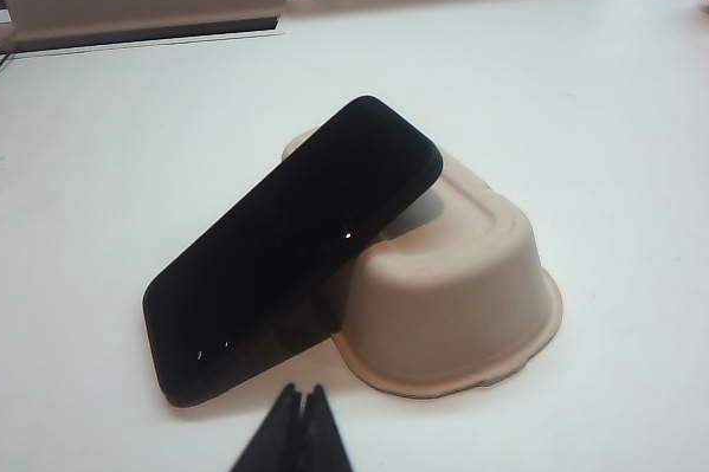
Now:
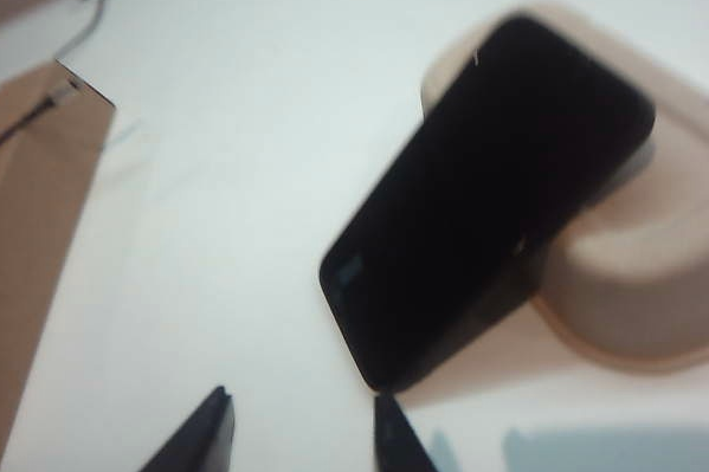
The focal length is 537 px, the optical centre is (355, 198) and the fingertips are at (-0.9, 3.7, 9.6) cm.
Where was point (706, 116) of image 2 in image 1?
[481, 193]
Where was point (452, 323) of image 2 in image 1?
[260, 322]
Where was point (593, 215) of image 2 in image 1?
[390, 243]
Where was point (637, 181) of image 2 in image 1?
[427, 225]
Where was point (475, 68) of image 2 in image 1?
[330, 124]
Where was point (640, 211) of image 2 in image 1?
[426, 243]
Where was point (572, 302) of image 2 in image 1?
[365, 319]
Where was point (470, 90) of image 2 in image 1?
[323, 139]
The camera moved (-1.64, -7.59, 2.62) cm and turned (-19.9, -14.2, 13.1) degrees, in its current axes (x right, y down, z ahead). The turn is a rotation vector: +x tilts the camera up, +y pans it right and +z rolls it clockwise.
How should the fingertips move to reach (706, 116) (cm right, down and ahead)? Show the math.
Same point in image 1: (481, 193)
Lens distortion: small
With the camera's turn undone = (481, 193) rotated by (19.9, 14.2, -13.1) degrees = (622, -64)
Shift in y = -64 − 116 = -180 px
Pixels from centre = -64 − 198 = -262 px
Depth = (focal length × move down − pixels from centre × move ahead) ÷ shift = (537 × (-7.59) − (-262) × 2.62) ÷ (-180) = (-4075.83 − (-686.44)) ÷ (-180) = -3389.39 ÷ (-180) = 18.8 cm
Right of the camera = (x − centre x) × depth ÷ focal length = (706 − 355) × 18.8 ÷ 537 = 12.3 cm
Down from the camera = (y − centre y) × depth ÷ focal length = (116 − 198) × 18.8 ÷ 537 = -2.9 cm
Offset = (right, down, depth) − fingertips = (12.3, -2.9, 18.8) − (-0.9, 3.7, 9.6) = (13.2, -6.6, 9.2) cm
Between the fingers? no
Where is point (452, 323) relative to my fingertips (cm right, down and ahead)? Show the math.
Same point in image 1: (260, 322)
Lens distortion: small
With the camera's turn undone = (260, 322) rotated by (19.9, 14.2, -13.1) degrees = (403, 136)
Shift in y = 136 − 323 = -187 px
Pixels from centre = 136 − 198 = -62 px
Depth = (focal length × move down − pixels from centre × move ahead) ÷ shift = (537 × (-7.59) − (-62) × 2.62) ÷ (-187) = (-4075.83 − (-162.44)) ÷ (-187) = -3913.39 ÷ (-187) = 20.9 cm
Right of the camera = (x − centre x) × depth ÷ focal length = (452 − 355) × 20.9 ÷ 537 = 3.8 cm
Down from the camera = (y − centre y) × depth ÷ focal length = (323 − 198) × 20.9 ÷ 537 = 4.9 cm
Offset = (right, down, depth) − fingertips = (3.8, 4.9, 20.9) − (-0.9, 3.7, 9.6) = (4.7, 1.2, 11.3) cm
Between the fingers? no
